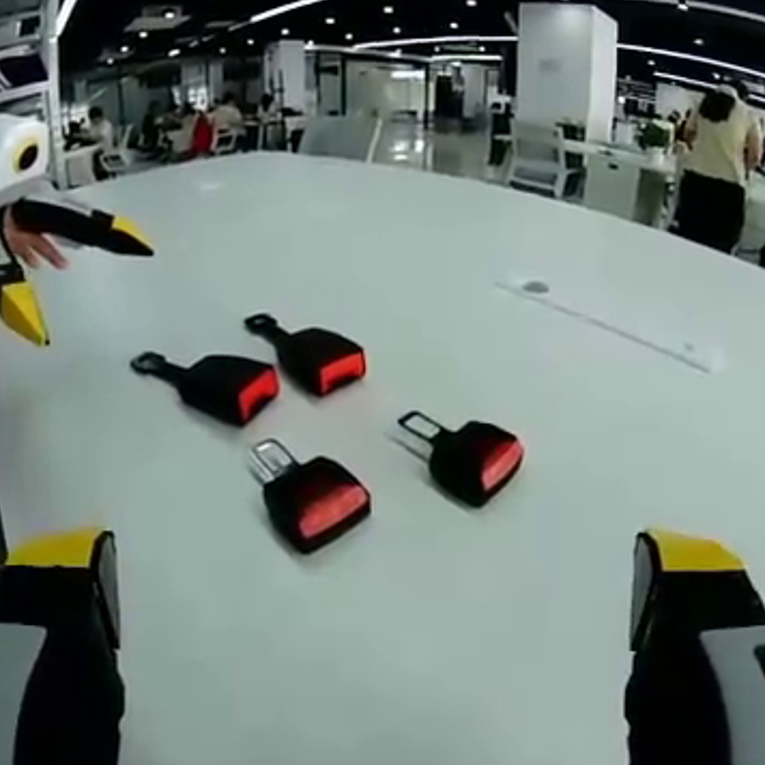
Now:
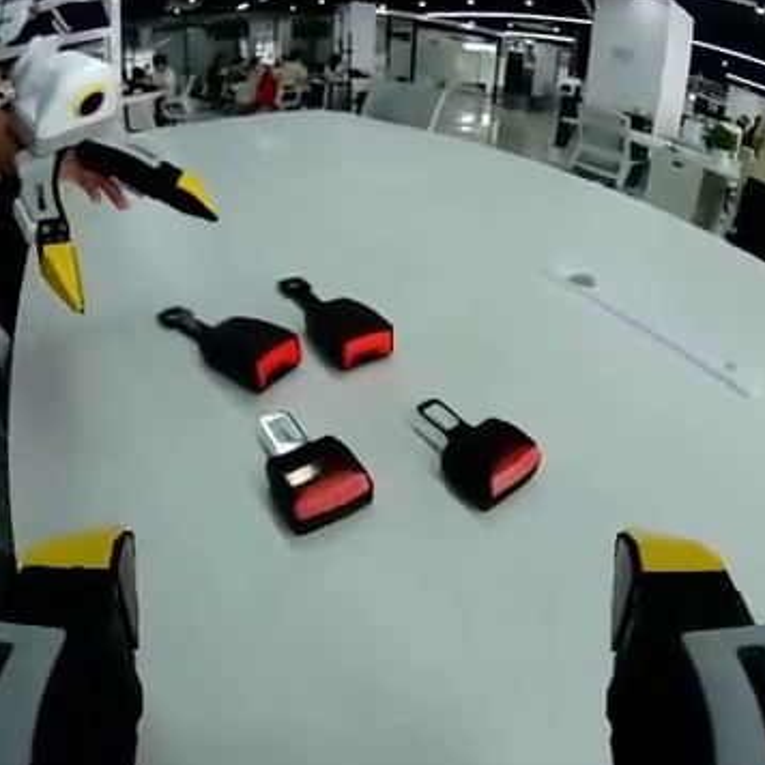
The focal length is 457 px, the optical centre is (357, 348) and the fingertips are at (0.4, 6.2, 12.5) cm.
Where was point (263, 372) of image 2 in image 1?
[245, 404]
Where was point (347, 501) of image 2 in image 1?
[347, 515]
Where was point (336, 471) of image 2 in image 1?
[333, 488]
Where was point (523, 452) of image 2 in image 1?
[506, 448]
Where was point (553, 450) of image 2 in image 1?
[531, 443]
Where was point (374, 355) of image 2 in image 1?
[350, 378]
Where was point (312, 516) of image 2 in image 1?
[316, 534]
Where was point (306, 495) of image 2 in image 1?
[308, 514]
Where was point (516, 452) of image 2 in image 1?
[500, 449]
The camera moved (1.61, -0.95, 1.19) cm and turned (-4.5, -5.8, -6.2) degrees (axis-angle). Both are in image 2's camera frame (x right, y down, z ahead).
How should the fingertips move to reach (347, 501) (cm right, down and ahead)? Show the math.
In image 1: (347, 515)
Lens distortion: small
Corrected for the turn = (347, 515) rotated by (4.5, 5.8, 6.2) degrees = (377, 476)
Disparity in x = 377 - 347 = 30 px
Pixels from centre = 377 - 357 = 20 px
Depth = (focal length · move right - pixels from centre · move ahead) / disparity = (457 · 1.61 - 20 · 1.19) / 30 = (735.77 - 23.8) / 30 = 711.97 / 30 = 23.7 cm
Right of the camera ≈ -0.6 cm
Down from the camera ≈ 8.3 cm
From the fingertips = (right, down, depth) - fingertips = (-0.6, 8.3, 23.7) - (0.4, 6.2, 12.5) = (-1.0, 2.1, 11.2) cm
Is that point where the fingertips would close? no
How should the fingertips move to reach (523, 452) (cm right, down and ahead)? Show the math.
In image 1: (506, 448)
Lens distortion: too large to triangulate
Estimated depth ≈ 26.3 cm
Right of the camera ≈ 10.2 cm
Down from the camera ≈ 6.4 cm
From the fingertips = (right, down, depth) - fingertips = (10.2, 6.4, 26.3) - (0.4, 6.2, 12.5) = (9.8, 0.2, 13.8) cm
Is that point where the fingertips would close? no
